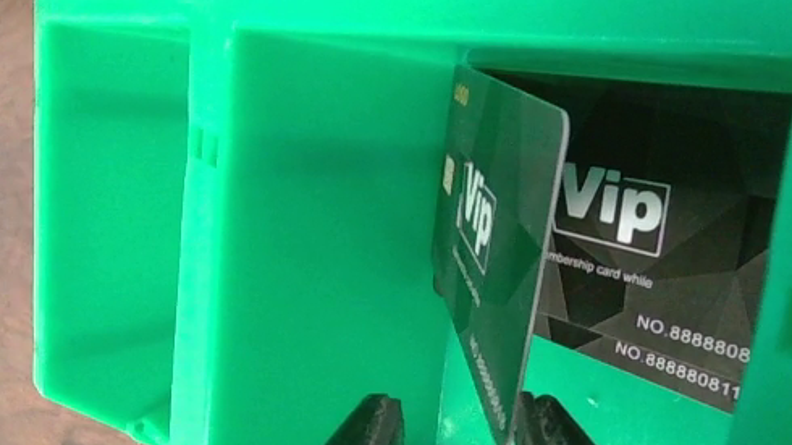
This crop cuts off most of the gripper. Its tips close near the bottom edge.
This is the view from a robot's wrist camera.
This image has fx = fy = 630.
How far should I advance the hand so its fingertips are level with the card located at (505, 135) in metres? 0.032
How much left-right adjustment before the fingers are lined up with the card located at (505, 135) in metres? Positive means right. 0.008
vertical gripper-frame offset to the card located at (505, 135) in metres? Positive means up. 0.036
